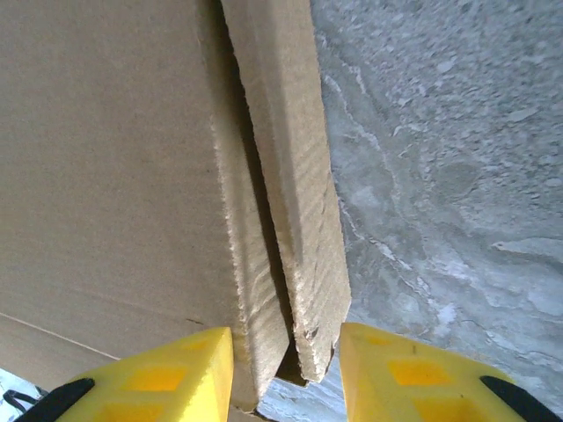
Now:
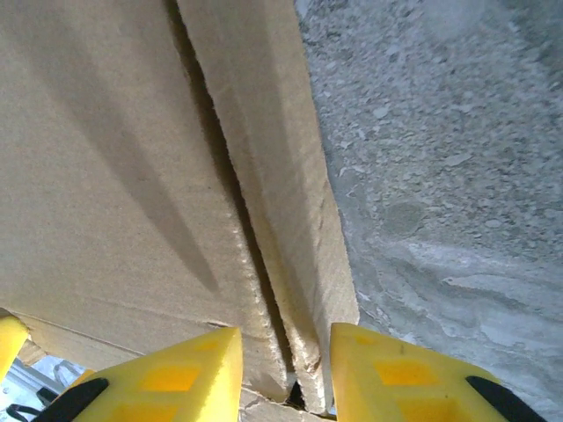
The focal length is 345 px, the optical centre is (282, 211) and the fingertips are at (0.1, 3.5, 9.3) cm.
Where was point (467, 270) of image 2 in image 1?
[520, 233]
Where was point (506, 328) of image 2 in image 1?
[556, 296]
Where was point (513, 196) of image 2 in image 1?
out of view
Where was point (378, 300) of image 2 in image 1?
[420, 268]
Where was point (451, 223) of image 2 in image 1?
[508, 183]
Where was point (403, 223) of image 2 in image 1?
[456, 185]
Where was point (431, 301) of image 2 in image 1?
[477, 268]
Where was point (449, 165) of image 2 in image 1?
[513, 121]
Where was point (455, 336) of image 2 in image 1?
[499, 306]
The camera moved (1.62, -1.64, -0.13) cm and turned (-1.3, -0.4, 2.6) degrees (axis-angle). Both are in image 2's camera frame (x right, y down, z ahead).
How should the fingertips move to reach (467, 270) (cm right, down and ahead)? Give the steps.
In image 1: (520, 233)
Lens distortion: small
With the camera's turn undone = (520, 233) rotated by (1.3, 0.4, -2.6) degrees = (524, 214)
Shift in x = 524 - 467 = 57 px
Pixels from centre = 524 - 282 = 242 px
Depth = (focal length × move right - pixels from centre × move ahead) / shift = (345 × 1.62 - 242 × (-0.13)) / 57 = (558.9 - (-31.46)) / 57 = 590.36 / 57 = 10.4 cm
Right of the camera = (x - centre x) × depth / focal length = (467 - 282) × 10.4 / 345 = 5.6 cm
Down from the camera = (y - centre y) × depth / focal length = (270 - 211) × 10.4 / 345 = 1.8 cm
Offset = (right, down, depth) - fingertips = (5.6, 1.8, 10.4) - (0.1, 3.5, 9.3) = (5.5, -1.7, 1.1) cm
Is that point where the fingertips would close? no
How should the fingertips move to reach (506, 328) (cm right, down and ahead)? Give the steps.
In image 1: (556, 296)
Lens distortion: small
With the camera's turn undone = (556, 296) rotated by (1.3, 0.4, -2.6) degrees = (562, 276)
Shift in x = 562 - 506 = 56 px
Pixels from centre = 562 - 282 = 280 px
Depth = (focal length × move right - pixels from centre × move ahead) / shift = (345 × 1.62 - 280 × (-0.13)) / 56 = (558.9 - (-36.4)) / 56 = 595.3 / 56 = 10.6 cm
Right of the camera = (x - centre x) × depth / focal length = (506 - 282) × 10.6 / 345 = 6.9 cm
Down from the camera = (y - centre y) × depth / focal length = (328 - 211) × 10.6 / 345 = 3.6 cm
Offset = (right, down, depth) - fingertips = (6.9, 3.6, 10.6) - (0.1, 3.5, 9.3) = (6.8, 0.1, 1.3) cm
Is that point where the fingertips would close? no
